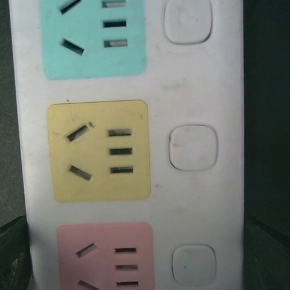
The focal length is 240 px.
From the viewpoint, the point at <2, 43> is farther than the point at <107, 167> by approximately 2.4 centimeters.
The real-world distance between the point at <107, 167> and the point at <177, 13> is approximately 5.5 centimeters.
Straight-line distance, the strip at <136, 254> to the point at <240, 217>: 3.8 centimeters.
